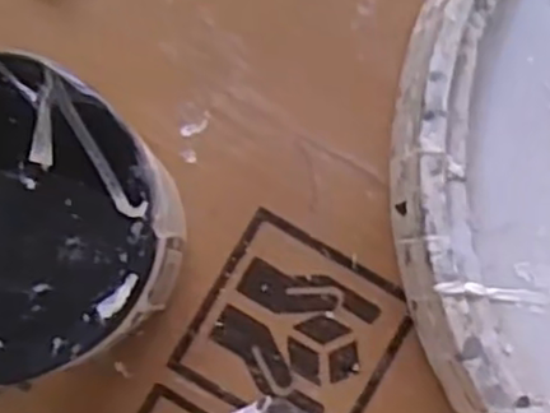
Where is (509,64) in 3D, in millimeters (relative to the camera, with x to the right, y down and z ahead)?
(75, -45, 276)

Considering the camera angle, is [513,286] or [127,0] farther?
[127,0]

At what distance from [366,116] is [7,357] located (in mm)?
142

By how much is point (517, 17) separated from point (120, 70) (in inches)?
5.14

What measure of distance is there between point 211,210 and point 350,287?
5.3 centimetres

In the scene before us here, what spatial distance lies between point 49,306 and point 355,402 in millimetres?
116

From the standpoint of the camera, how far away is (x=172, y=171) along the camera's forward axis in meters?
0.292

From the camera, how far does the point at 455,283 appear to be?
0.256 meters

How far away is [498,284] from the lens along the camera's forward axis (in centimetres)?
27.0

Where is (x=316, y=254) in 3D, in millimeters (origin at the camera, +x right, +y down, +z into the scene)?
(14, 16, 291)

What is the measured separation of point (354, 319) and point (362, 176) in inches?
1.89

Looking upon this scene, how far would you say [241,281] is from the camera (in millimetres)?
290

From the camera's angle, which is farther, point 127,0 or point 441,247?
point 127,0

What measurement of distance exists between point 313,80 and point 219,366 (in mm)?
101

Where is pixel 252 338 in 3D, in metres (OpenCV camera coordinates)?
(-0.007, 0.044, 0.288)

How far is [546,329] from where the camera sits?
0.270 metres

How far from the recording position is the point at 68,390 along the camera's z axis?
28.7 centimetres

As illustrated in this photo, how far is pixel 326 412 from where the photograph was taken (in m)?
0.287

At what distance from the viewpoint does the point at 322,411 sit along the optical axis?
28.7 cm

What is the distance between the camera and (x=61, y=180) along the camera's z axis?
0.219m
